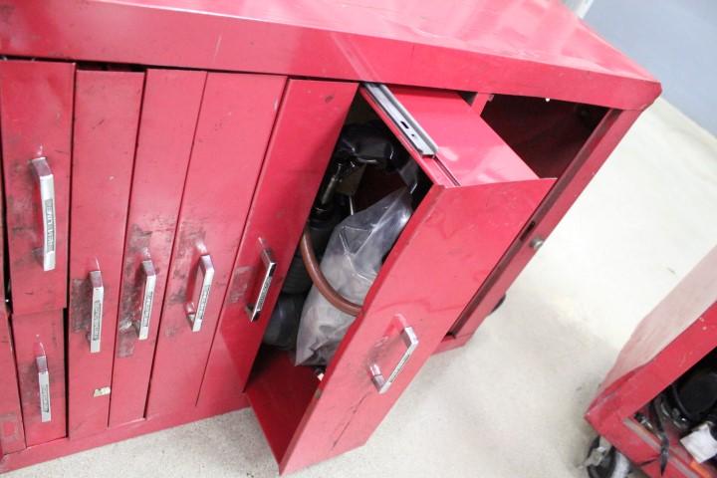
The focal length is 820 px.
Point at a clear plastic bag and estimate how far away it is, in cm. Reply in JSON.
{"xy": [350, 274], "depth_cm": 116.3}
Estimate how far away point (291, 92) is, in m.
0.934
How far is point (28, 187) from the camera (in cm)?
86.1
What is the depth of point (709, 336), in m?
1.336
